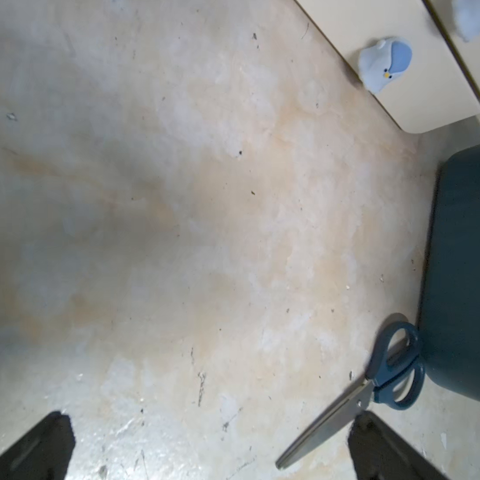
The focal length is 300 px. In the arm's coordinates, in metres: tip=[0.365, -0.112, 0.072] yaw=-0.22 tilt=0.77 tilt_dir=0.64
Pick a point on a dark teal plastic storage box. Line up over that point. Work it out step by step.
Dark teal plastic storage box: at (470, 267)
Spot straight below the gripper: (155, 379)
Error right in the picture ≈ 0.255 m
Error up in the picture ≈ 0.055 m
Picture right, in the arm's axes = (cos(yaw), sin(yaw)) = (cos(-0.22), sin(-0.22)) = (0.976, -0.218)
Picture up, in the arm's axes = (-sin(yaw), cos(yaw)) = (0.218, 0.976)
Move = error right × picture right + error up × picture up = 0.255 × (0.976, -0.218) + 0.055 × (0.218, 0.976) = (0.261, -0.002) m
New position = tip + move = (0.365, -0.112) + (0.261, -0.002) = (0.626, -0.114) m
Distance to move = √(0.261² + (-0.002)²) = 0.261 m
Already lined up (within 0.02 m)? 0.261 ≥ 0.02, so no
